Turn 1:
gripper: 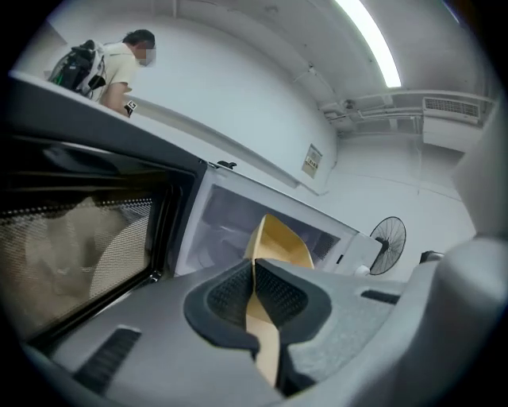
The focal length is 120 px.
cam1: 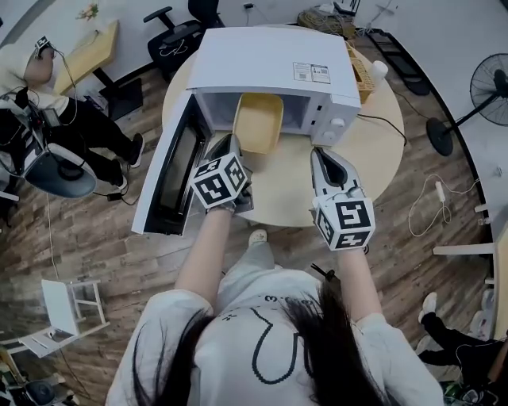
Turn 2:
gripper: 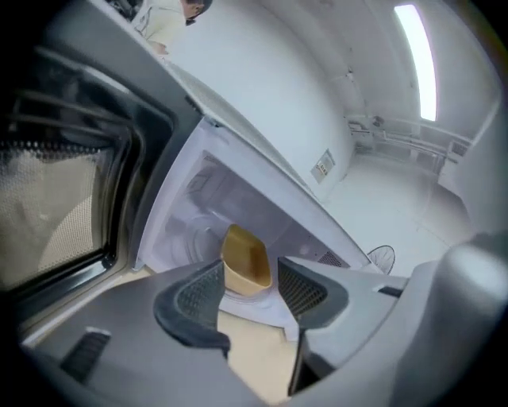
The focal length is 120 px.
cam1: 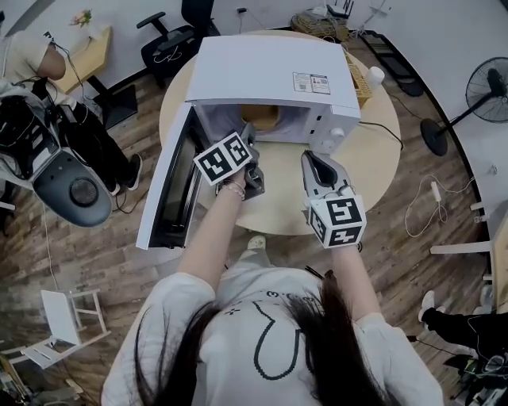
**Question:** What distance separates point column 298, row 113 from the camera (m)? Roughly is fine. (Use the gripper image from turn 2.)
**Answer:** 1.5 m

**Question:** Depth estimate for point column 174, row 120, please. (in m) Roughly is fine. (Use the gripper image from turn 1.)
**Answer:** 1.2 m

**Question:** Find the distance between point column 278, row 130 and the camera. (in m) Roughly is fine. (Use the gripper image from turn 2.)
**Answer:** 1.5 m

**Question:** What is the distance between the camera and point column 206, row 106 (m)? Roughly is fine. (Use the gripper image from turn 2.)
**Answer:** 1.2 m

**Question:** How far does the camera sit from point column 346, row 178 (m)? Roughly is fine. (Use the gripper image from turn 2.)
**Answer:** 2.3 m

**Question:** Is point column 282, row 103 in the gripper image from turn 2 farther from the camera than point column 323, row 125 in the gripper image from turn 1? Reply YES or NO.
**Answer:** NO

